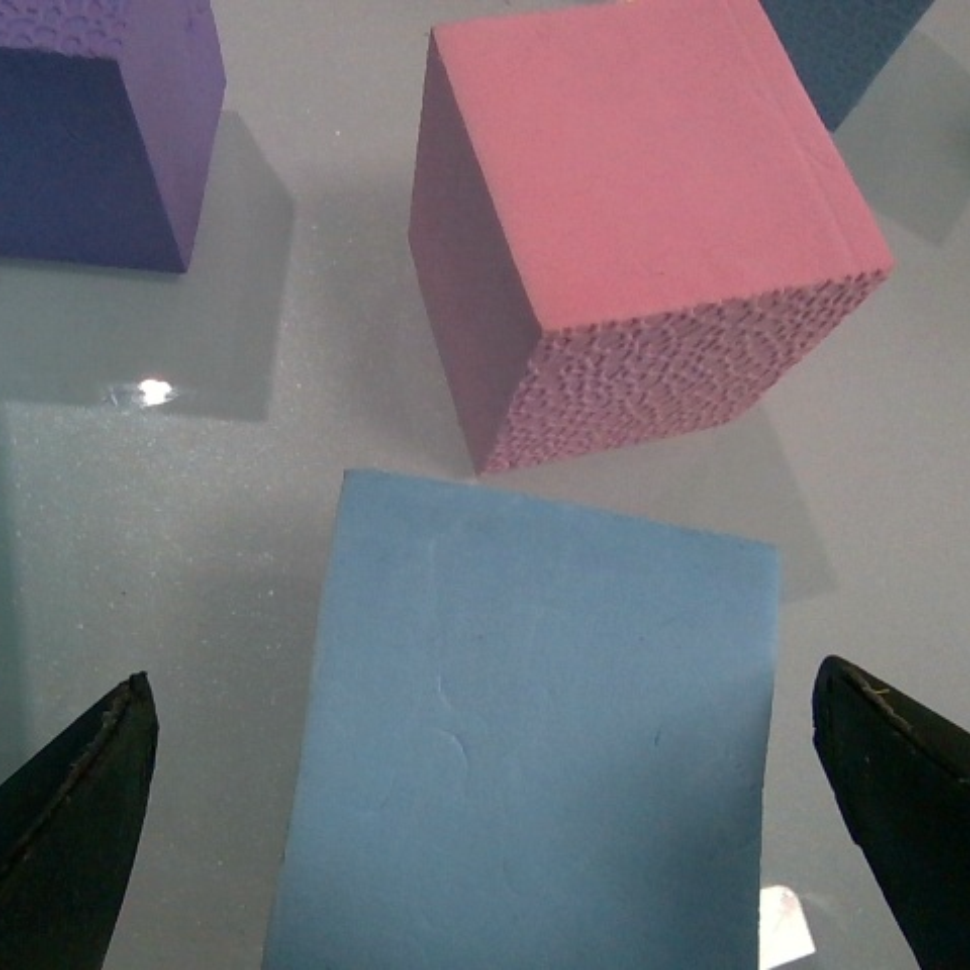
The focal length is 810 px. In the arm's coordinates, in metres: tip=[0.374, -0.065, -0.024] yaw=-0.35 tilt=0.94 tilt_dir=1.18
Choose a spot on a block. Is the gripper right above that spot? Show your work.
Block: pixel (522, 730)
Where the gripper would land: (460, 665)
Offset right in the image ≈ 0.006 m
Offset up in the image ≈ -0.008 m
Image right, in the arm's axes = (cos(yaw), sin(yaw)) = (cos(-0.35), sin(-0.35)) = (0.939, -0.343)
Image up, in the arm's axes = (-sin(yaw), cos(yaw)) = (0.343, 0.939)
Move = offset right · image right + offset up · image up = 0.006 · (0.939, -0.343) + (-0.008) · (0.343, 0.939) = (0.003, -0.010) m
Target = tip + move = (0.374, -0.065) + (0.003, -0.010) = (0.377, -0.075) m
Length of the move = √(0.003² + (-0.010)²) = 0.010 m
Lined up (within 0.02 m)? 0.010 < 0.02, so yes
